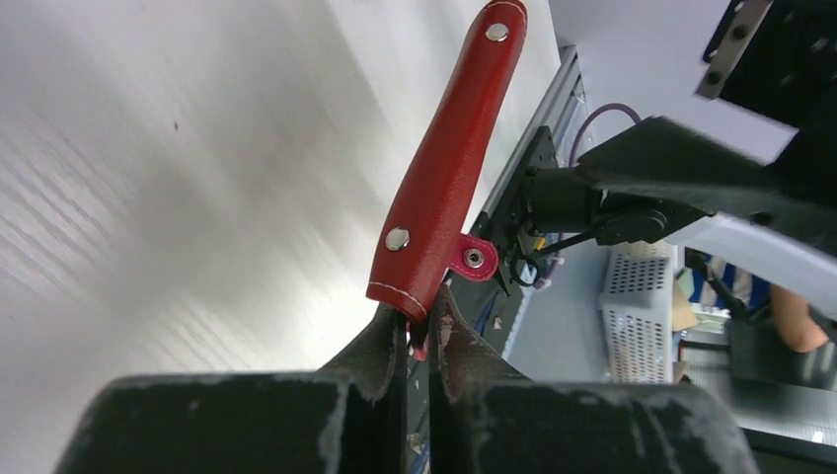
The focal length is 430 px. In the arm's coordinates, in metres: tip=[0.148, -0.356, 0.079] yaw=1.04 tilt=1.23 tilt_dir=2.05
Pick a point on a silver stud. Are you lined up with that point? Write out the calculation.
Silver stud: pixel (396, 236)
Where the gripper would land, going straight down: (284, 284)
Gap right in the image ≈ -0.036 m (measured parallel to the ground, though from here the point appears right of the landing spot)
Gap up in the image ≈ 0.017 m
Image right, in the arm's axes = (cos(yaw), sin(yaw)) = (cos(1.04), sin(1.04)) = (0.506, 0.862)
Image up, in the arm's axes = (-sin(yaw), cos(yaw)) = (-0.862, 0.506)
Move = gap right × image right + gap up × image up = -0.036 × (0.506, 0.862) + 0.017 × (-0.862, 0.506) = (-0.033, -0.022) m
Target = tip + move = (0.148, -0.356) + (-0.033, -0.022) = (0.115, -0.378) m
Length of the move = √((-0.033)² + (-0.022)²) = 0.040 m
Lined up (within 0.02 m)? 0.040 ≥ 0.02, so no
